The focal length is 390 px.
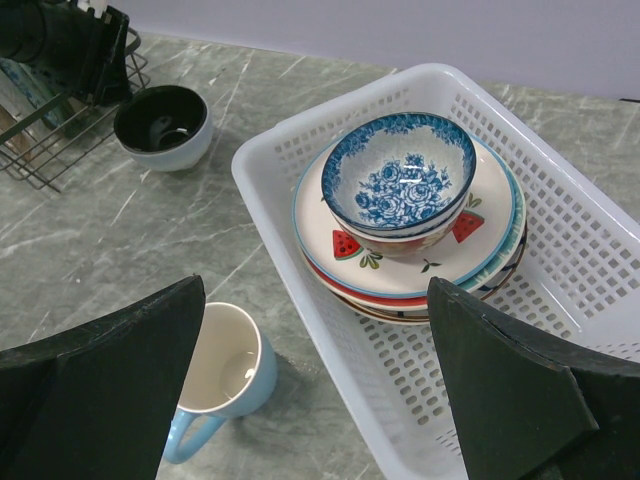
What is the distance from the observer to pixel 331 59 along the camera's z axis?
2.021 feet

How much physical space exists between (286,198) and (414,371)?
223mm

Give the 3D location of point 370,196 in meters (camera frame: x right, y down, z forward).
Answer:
(0.038, -0.037, 0.348)

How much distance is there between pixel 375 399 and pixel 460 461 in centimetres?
6.9

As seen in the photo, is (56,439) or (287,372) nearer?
(56,439)

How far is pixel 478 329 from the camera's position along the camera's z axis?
0.10 m

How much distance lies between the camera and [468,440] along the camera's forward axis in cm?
10.6

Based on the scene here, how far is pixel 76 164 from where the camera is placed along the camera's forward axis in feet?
1.85

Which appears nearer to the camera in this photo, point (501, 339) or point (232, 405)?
point (501, 339)

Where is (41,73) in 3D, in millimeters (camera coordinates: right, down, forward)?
(-288, -165, 391)

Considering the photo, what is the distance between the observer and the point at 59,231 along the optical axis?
19.86 inches

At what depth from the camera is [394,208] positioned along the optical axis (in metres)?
0.34

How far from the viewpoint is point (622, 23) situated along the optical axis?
17.53 inches

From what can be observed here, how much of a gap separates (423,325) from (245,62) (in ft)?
1.65

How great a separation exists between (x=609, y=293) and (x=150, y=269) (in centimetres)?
46.8

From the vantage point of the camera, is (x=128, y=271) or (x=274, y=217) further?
(x=128, y=271)

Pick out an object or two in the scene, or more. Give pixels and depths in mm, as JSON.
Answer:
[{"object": "blue floral bowl", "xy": [398, 185], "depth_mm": 349}, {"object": "white perforated plastic bin", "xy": [600, 260], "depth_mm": 332}]

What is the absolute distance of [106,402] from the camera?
8.5cm
